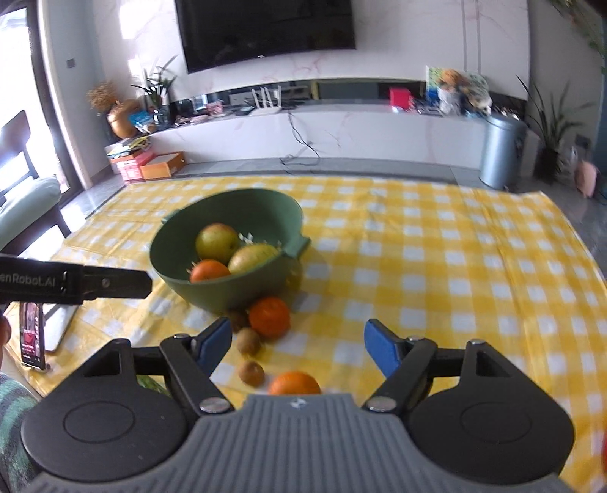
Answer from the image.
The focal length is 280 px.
(1) Is the spot at pixel <221, 55> more distant from the camera than 300 cm? Return a boolean.
Solution: false
(2) Give the pixel coordinates of the yellow checked tablecloth.
Solution: <455, 266>
(3) which one closer to camera, the spot at pixel <411, 246> or the spot at pixel <95, 52>? Use a full sentence.
Solution: Looking at the spot at pixel <411, 246> and the spot at pixel <95, 52>, what sits nearer the lens is the spot at pixel <411, 246>.
